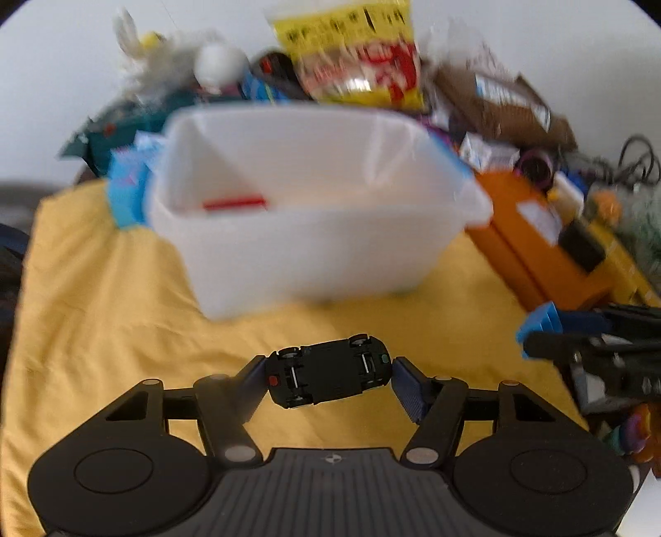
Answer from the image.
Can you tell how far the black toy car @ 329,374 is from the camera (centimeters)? 13.5
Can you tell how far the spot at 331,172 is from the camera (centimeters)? 36.7
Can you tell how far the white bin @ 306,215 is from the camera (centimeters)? 18.3
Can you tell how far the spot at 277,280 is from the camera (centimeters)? 25.5
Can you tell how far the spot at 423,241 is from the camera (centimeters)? 26.0
